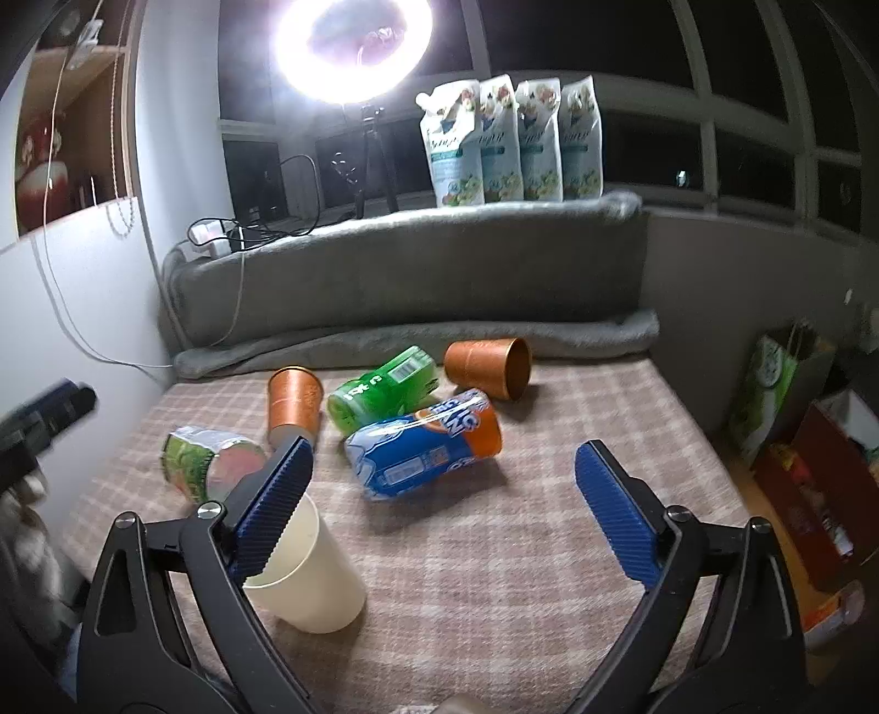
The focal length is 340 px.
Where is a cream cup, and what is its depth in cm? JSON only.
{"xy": [308, 576], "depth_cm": 13.6}
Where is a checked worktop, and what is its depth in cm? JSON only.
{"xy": [522, 576], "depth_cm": 19.1}
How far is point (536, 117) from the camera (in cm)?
44.6
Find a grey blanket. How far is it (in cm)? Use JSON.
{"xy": [412, 263], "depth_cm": 45.2}
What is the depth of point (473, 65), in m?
0.852
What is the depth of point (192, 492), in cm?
20.8
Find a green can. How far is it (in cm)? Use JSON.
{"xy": [384, 396], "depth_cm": 33.1}
